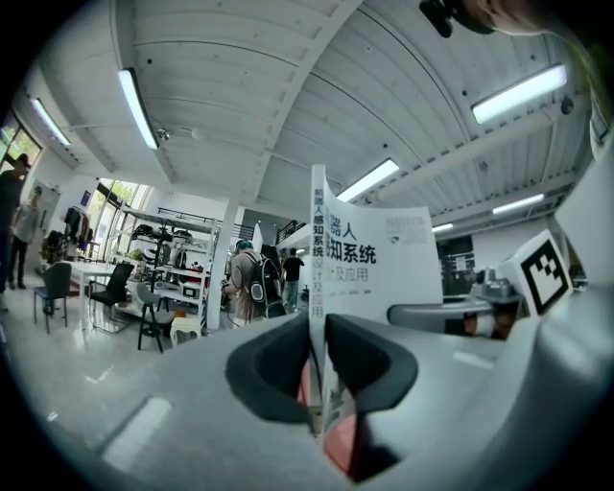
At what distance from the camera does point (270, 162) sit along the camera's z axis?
1925mm

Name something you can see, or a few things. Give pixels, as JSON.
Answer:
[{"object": "book", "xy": [377, 256]}]

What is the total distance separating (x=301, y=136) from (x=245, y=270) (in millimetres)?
1617

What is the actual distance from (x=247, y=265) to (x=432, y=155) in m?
2.583

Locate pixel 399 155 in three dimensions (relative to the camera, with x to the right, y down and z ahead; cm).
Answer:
(116.4, -116.6, 155.3)

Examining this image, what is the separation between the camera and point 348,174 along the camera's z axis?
6.749ft

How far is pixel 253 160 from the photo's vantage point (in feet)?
6.159

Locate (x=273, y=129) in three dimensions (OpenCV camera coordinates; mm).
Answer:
(-391, -1220, 1280)

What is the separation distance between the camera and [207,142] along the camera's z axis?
148.1 cm

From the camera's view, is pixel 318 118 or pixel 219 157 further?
pixel 219 157

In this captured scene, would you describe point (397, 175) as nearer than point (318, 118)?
No

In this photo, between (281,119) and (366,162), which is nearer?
(281,119)

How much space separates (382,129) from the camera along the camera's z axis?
1.259 m

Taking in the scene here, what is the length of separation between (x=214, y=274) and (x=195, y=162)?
192.4 cm

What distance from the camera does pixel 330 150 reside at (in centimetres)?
165.8

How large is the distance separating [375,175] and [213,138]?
6.940 ft

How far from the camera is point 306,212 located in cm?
339.9

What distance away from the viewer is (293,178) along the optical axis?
2280 mm
